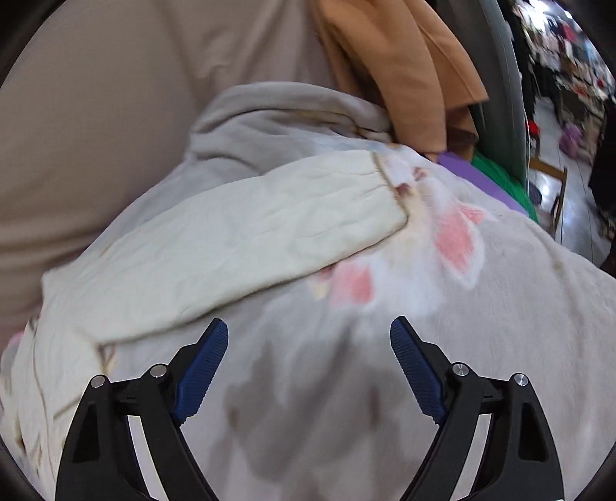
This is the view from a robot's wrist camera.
please estimate depth for point (x=458, y=100)
Report lengths in centimeters.
I'd say 33.0 centimetres.
Distance from camera: which is greater, point (x=150, y=115) or point (x=285, y=311)?
It's point (x=150, y=115).
What's the 3D distance point (x=150, y=115) to point (x=447, y=282), in centimeters?
It comes to 54.1 centimetres.
Taking point (x=232, y=308) as the reference, how far behind it is point (x=170, y=77) in depth, in centimeters?
About 9.1 centimetres further away.
Measure how far point (x=170, y=77) and point (x=232, y=308) are from each other. Report lengths in centimeters.
45.5 centimetres
Point (x=447, y=282): more than 41 centimetres from the lens or not?
nope
what is distance of point (x=386, y=288) to the camera
Report lengths in centimeters.
The depth is 18.7 centimetres.
